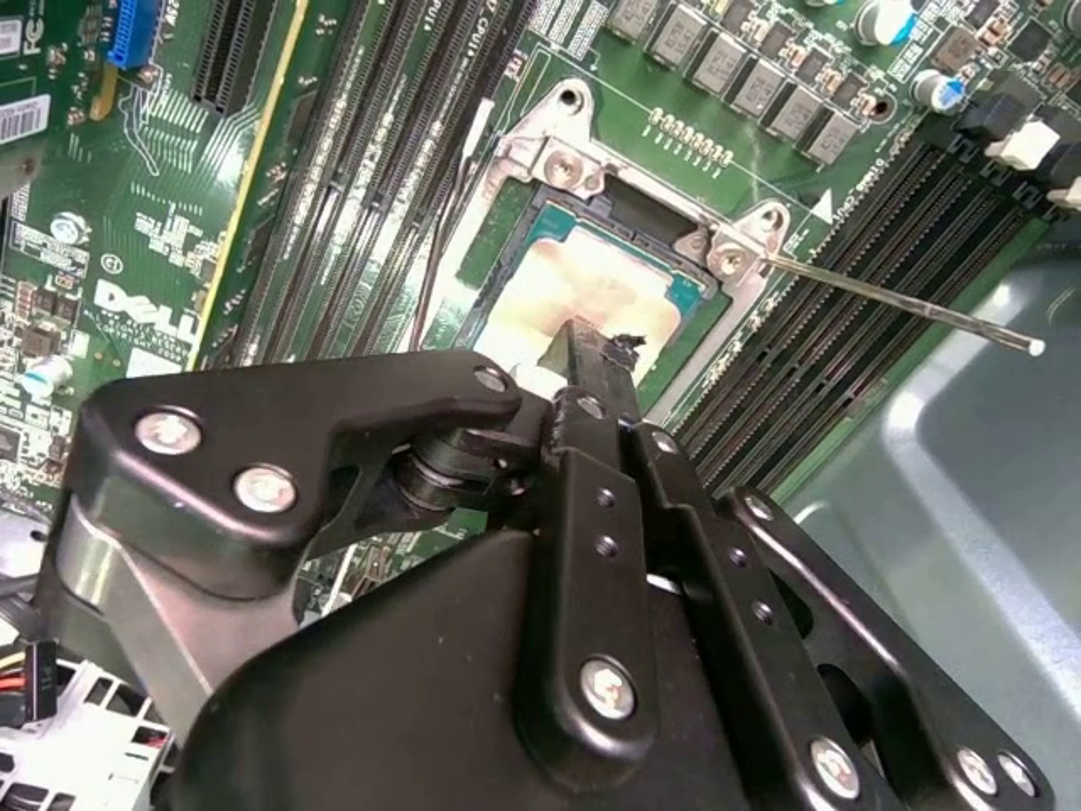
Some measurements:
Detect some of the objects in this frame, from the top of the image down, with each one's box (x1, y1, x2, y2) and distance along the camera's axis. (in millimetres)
1. green computer motherboard: [0, 0, 1081, 514]; 156 mm
2. black memory slot: [307, 0, 485, 360]; 143 mm
3. black memory slot: [236, 0, 399, 360]; 142 mm
4. black memory slot: [351, 0, 539, 357]; 143 mm
5. black memory slot: [265, 0, 448, 360]; 171 mm
6. black memory slot: [193, 0, 275, 117]; 132 mm
7. cylindrical capacitor: [910, 69, 964, 115]; 139 mm
8. white connector: [985, 120, 1059, 171]; 136 mm
9. black memory slot: [679, 139, 1039, 492]; 159 mm
10. white connector: [1047, 177, 1081, 211]; 143 mm
11. cylindrical capacitor: [51, 211, 90, 245]; 159 mm
12. metal lever rod: [769, 257, 1046, 357]; 101 mm
13. cylindrical capacitor: [19, 355, 73, 399]; 177 mm
14. white perforated plastic part: [0, 662, 172, 811]; 225 mm

